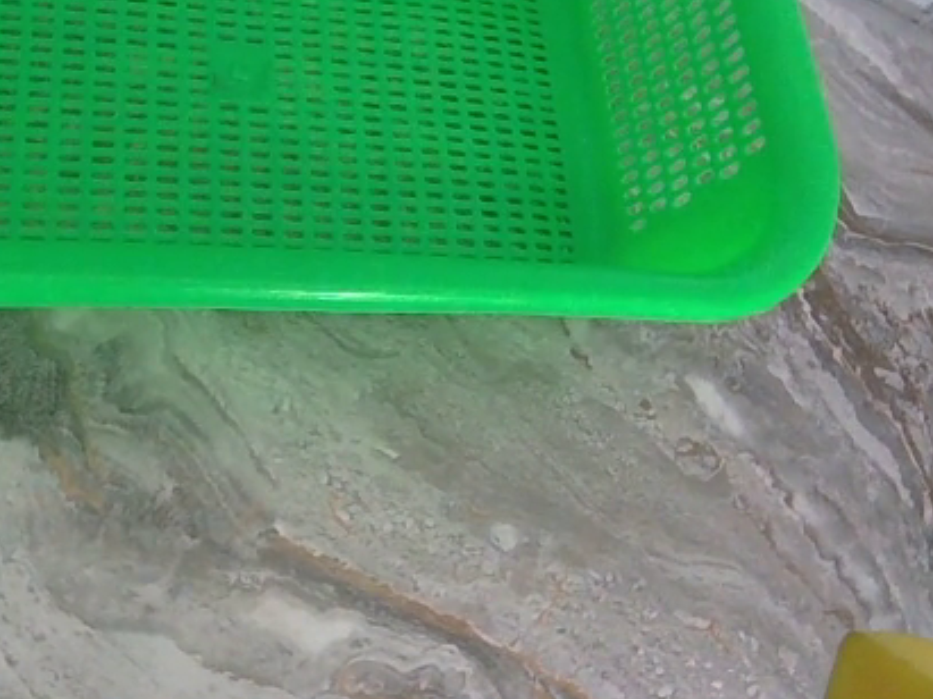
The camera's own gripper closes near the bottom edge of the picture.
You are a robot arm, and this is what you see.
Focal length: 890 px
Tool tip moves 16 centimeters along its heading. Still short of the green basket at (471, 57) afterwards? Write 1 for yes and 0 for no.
1
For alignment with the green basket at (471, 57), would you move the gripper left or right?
right
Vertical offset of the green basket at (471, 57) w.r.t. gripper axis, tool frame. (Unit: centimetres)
up 1.9
